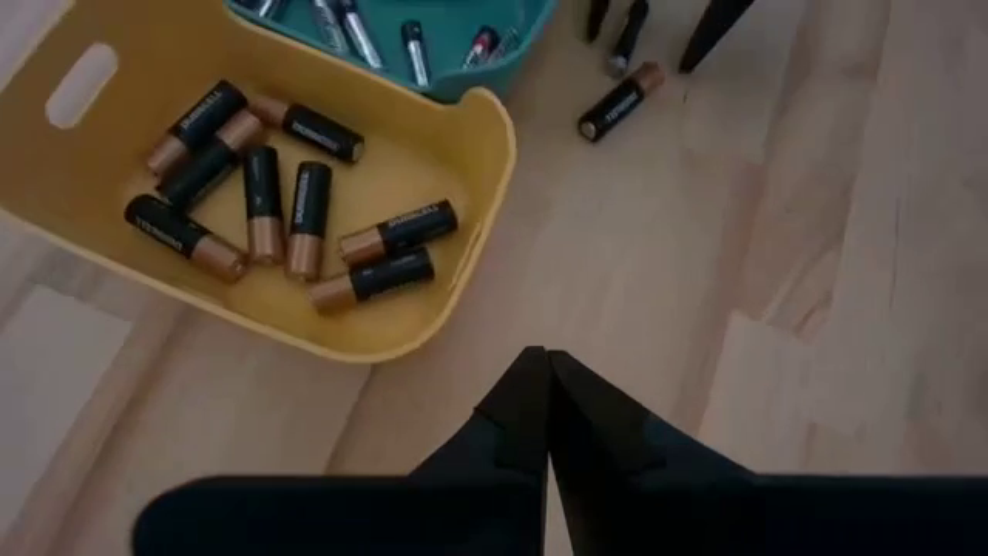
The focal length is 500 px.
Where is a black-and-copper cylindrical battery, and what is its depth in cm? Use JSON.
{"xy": [165, 224], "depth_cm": 19.0}
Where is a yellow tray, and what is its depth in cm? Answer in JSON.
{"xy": [440, 147], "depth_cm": 21.1}
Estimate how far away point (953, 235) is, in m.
0.254
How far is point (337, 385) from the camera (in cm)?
19.8
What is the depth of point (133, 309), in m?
0.195
